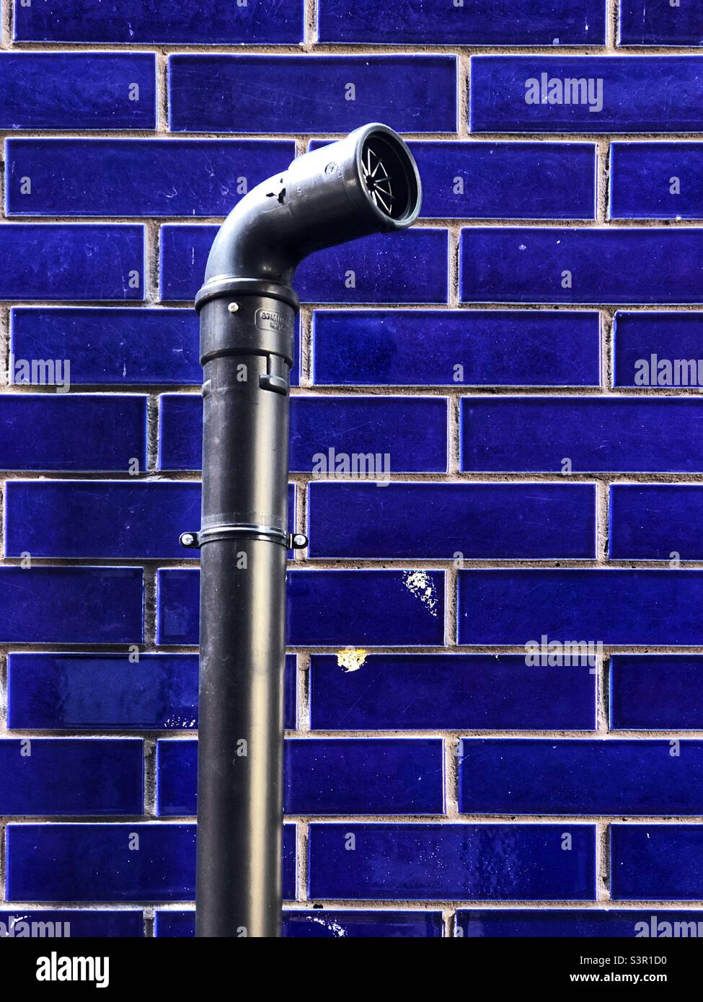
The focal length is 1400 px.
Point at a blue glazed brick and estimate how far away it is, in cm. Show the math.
Location: (138, 174)
Endpoints: (5, 180), (294, 156)
Apparent size = √((294 - 5)² + (180 - 156)²) = 290 px
Real size ≈ 22.7 cm
Depth = focal length · real size / apparent size = 1400 · 22.7 / 290 = 109.6 cm
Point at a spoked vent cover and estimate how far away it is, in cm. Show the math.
Location: (387, 176)
Endpoints: (373, 135), (401, 218)
Apparent size = √((401 - 373)² + (218 - 135)²) = 88 px
Real size ≈ 6.0 cm
Depth = focal length · real size / apparent size = 1400 · 6.0 / 88 = 95.5 cm
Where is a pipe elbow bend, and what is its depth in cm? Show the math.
Location: (316, 208)
Endpoints: (195, 298), (410, 154)
Apparent size = √((410 - 195)² + (298 - 154)²) = 259 px
Real size ≈ 17.5 cm
Depth = focal length · real size / apparent size = 1400 · 17.5 / 259 = 94.6 cm
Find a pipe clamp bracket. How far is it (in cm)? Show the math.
Location: (243, 534)
Endpoints: (181, 535), (307, 537)
Apparent size = √((307 - 181)² + (537 - 535)²) = 126 px
Real size ≈ 8.6 cm
Depth = focal length · real size / apparent size = 1400 · 8.6 / 126 = 95.6 cm
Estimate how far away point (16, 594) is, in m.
1.077
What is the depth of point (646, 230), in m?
1.098
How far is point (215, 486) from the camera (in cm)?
95.5
